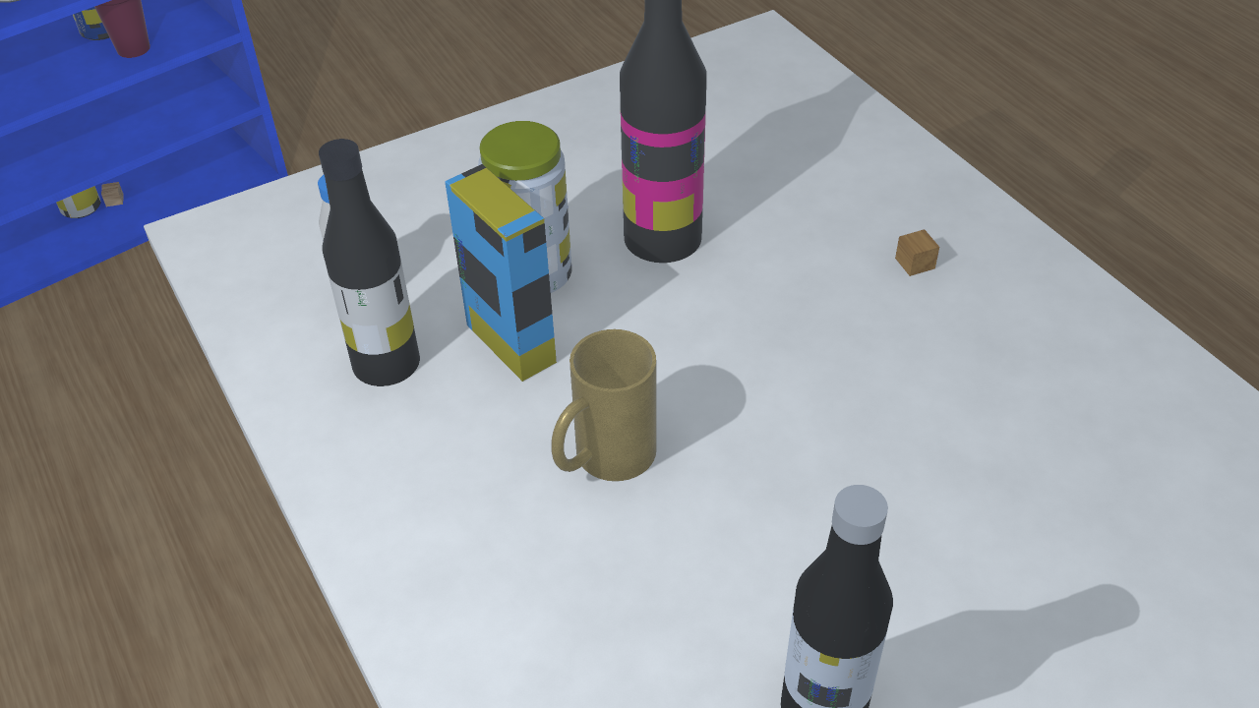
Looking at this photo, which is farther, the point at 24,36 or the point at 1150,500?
the point at 24,36

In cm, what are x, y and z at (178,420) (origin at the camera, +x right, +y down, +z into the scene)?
(-72.4, 10.7, 204.2)

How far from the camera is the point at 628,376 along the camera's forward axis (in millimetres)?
1030

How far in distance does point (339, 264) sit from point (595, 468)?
261mm

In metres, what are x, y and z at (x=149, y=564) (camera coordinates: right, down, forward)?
(-0.697, 0.306, 1.848)

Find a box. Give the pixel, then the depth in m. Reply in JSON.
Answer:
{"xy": [503, 270], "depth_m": 1.025}

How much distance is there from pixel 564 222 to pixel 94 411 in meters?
1.241

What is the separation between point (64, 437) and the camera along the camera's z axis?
202.1 cm

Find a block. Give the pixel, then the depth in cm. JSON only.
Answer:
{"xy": [917, 252], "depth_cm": 117.5}

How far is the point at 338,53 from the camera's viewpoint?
2.774 m

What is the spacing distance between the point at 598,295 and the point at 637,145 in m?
0.148

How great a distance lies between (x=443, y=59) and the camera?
275.0 cm

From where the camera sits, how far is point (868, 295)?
1.176 m

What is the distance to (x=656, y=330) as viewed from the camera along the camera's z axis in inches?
45.23

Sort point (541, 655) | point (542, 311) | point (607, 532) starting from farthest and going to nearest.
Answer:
point (542, 311) → point (607, 532) → point (541, 655)

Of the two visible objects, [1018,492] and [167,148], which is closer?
[1018,492]

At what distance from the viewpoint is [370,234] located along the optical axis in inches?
39.41

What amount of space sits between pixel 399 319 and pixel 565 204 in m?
0.182

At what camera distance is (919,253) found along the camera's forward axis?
1175 mm
